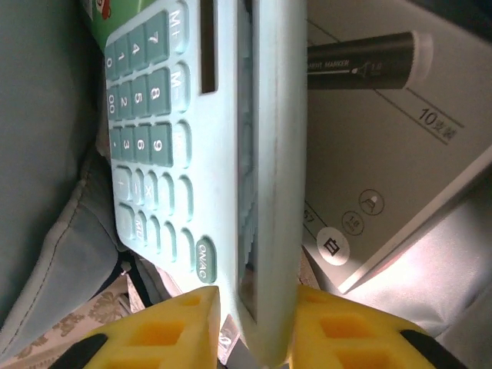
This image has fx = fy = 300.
Given a maximum fingertip travel of 30 mm, is the white printed box at pixel <384, 170> out of reach of the gripper? (yes/no) yes
Seen in this image, does the pale teal calculator at pixel <192, 153> lie left or right of the gripper? left
Does 63 mm of forward motion overshoot the pale teal calculator at pixel <192, 153>, in terms of where the gripper's fingertips end up? (yes/no) yes
Approaching the pale teal calculator at pixel <192, 153>: gripper down or up in the image? up
